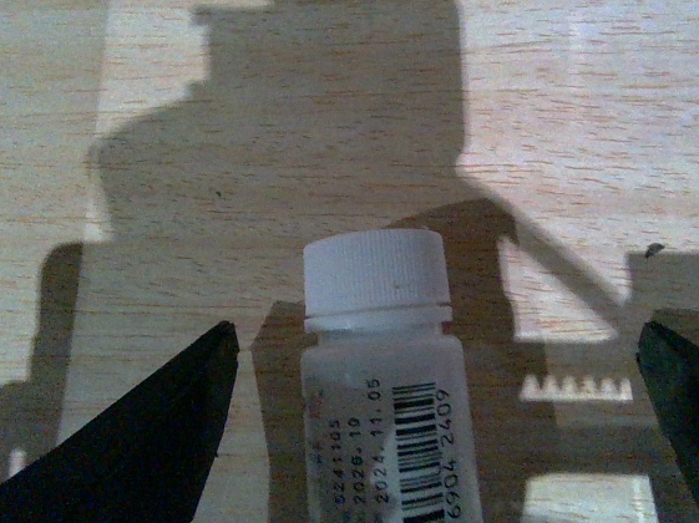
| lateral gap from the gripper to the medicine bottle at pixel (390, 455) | left: 0.8 cm |
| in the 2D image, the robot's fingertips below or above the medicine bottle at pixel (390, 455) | above |
